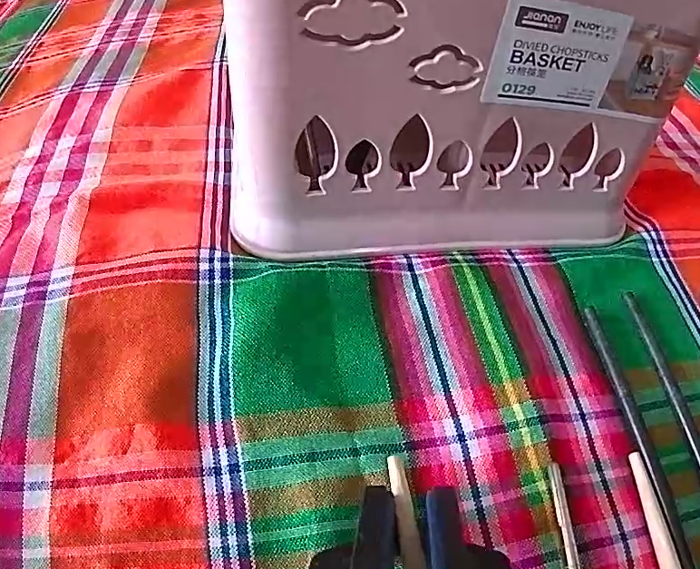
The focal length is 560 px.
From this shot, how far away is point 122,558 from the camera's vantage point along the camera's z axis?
0.369 ft

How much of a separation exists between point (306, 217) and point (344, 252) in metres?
0.02

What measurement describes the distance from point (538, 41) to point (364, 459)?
0.390 ft

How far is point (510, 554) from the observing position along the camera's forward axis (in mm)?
118

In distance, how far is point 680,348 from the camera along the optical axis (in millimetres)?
161

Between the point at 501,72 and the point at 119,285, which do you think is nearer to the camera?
the point at 501,72

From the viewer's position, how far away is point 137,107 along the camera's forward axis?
0.23 metres

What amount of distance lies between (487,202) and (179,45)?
20.6cm

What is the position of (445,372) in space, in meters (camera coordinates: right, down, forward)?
(0.026, 0.024, 0.151)

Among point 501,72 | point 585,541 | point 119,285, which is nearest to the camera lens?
point 585,541

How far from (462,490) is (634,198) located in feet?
0.49

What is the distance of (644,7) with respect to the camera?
12.5 cm

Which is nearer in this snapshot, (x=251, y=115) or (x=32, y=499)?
(x=32, y=499)

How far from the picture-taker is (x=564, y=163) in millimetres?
172

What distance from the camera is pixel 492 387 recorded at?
0.15m

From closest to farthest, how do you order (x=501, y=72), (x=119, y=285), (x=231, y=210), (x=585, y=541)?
(x=585, y=541), (x=501, y=72), (x=119, y=285), (x=231, y=210)

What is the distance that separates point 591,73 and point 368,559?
5.49 inches

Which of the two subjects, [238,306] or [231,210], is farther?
[231,210]

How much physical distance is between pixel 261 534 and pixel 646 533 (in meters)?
0.10

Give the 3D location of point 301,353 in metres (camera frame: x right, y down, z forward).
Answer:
(-0.013, 0.019, 0.153)

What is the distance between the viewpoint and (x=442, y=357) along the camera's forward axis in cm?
15.4

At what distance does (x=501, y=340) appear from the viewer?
15.8cm

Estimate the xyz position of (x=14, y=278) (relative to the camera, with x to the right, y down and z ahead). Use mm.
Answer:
(-114, -6, 165)
